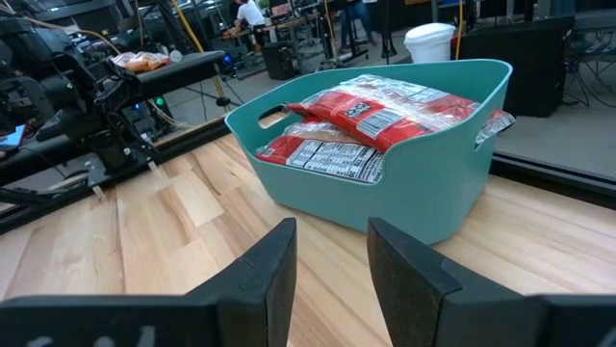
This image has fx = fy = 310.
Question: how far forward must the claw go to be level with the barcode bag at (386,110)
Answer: About 0.202 m along the axis.

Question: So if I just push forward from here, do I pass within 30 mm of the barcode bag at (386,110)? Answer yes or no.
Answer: No.

